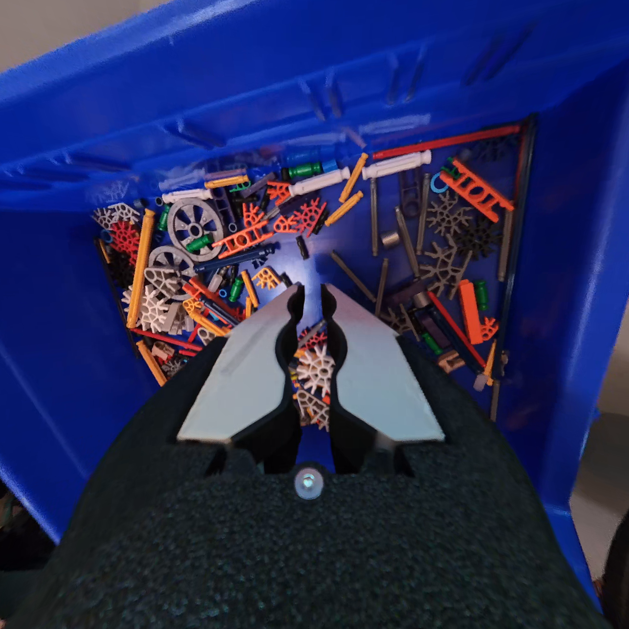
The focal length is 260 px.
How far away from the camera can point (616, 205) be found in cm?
8.8

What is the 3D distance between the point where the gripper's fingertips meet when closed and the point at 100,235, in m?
0.160

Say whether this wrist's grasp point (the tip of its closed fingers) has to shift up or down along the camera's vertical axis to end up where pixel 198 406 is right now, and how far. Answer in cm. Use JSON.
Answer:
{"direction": "down", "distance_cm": 4.0}

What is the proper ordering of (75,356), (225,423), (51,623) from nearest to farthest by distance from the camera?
1. (51,623)
2. (225,423)
3. (75,356)

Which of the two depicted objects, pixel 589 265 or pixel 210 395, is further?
pixel 589 265

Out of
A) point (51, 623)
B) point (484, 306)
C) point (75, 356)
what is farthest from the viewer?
point (75, 356)

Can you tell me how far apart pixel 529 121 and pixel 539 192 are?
0.030 metres

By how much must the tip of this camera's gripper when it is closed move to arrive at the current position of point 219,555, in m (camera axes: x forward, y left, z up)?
(-0.109, 0.015, -0.054)

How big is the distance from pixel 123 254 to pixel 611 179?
250 millimetres

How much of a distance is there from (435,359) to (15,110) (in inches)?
8.05

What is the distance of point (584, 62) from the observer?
0.258ft

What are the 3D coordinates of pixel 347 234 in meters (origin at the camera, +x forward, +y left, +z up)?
(0.156, -0.020, 0.047)

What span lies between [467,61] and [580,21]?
0.89 inches

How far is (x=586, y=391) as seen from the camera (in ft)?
0.373

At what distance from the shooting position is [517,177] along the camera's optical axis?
0.127 m

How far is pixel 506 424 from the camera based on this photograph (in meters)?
0.167

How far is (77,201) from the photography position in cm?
15.3

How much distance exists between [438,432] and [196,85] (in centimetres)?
10.5

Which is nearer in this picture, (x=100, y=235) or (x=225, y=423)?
(x=225, y=423)

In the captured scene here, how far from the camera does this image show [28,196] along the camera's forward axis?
0.131 meters

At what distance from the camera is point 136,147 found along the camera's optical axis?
0.314ft

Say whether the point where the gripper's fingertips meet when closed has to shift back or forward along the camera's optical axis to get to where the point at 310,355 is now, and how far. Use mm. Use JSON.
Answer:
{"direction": "forward", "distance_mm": 28}

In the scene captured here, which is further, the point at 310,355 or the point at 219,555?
the point at 310,355

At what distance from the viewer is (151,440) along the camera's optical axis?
6.2 cm

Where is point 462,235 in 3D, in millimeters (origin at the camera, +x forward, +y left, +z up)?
(141, -79, 42)

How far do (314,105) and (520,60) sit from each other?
0.059 m

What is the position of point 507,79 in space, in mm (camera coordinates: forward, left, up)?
(84, -61, 75)
